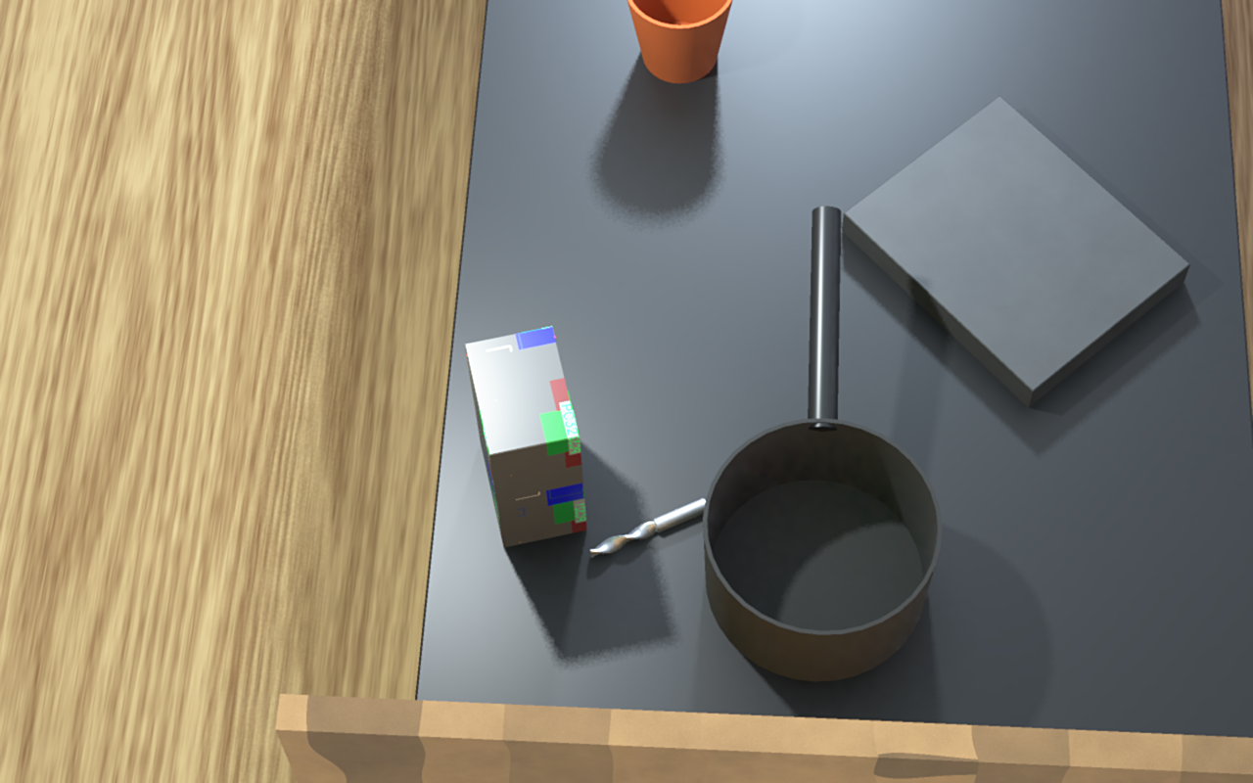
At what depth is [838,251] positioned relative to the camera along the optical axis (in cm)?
181.8

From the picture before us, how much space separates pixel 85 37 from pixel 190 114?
0.181 meters

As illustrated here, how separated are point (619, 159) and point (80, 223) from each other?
3.553 ft

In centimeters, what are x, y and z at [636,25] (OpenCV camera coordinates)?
(0.8, -29.7, 197.9)

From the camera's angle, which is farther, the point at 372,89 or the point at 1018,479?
the point at 372,89

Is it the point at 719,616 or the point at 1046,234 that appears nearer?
the point at 719,616

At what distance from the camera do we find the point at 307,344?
2790mm

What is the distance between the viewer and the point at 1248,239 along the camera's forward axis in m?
2.831

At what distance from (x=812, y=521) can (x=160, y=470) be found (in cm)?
110.2

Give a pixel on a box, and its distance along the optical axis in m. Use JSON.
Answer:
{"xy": [1014, 250], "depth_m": 1.917}

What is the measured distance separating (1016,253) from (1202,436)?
0.662 ft

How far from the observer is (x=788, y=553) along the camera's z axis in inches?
71.79

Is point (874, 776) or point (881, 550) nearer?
point (874, 776)

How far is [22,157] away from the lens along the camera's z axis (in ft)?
9.578

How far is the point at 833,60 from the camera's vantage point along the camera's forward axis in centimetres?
204.0

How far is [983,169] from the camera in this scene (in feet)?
6.407

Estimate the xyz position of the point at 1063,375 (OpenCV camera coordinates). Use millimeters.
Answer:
(338, -12, 1885)

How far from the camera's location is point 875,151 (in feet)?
6.550
